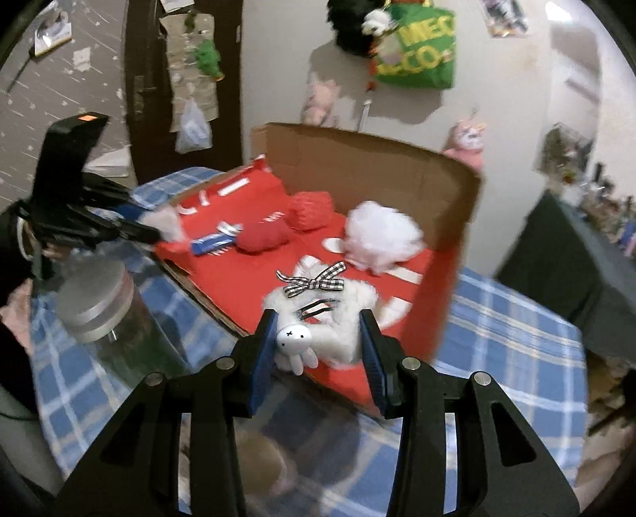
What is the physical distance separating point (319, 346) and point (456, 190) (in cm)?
27.5

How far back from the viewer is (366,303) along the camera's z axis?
0.12m

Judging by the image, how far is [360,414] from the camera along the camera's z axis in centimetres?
16.3

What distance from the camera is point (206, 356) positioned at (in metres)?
0.20

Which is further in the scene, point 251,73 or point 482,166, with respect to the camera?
point 251,73

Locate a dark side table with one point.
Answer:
[576,259]

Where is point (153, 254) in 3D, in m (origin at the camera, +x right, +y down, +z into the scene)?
(-0.232, 0.002, 0.295)

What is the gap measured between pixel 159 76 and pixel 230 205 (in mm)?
1229

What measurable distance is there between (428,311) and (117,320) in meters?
0.26

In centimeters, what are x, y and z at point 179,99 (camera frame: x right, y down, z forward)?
(-76.5, -86.3, 101.5)

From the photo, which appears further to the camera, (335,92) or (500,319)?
(335,92)

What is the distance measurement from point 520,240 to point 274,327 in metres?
1.28

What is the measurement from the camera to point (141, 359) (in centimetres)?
11.4

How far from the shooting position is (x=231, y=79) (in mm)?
1265

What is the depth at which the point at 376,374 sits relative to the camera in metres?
0.08

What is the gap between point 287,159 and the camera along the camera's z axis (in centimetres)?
40.8

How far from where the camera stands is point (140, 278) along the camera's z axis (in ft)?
0.87

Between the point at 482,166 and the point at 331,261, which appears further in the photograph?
the point at 482,166

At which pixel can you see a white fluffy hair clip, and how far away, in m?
(338, 313), 0.116 m
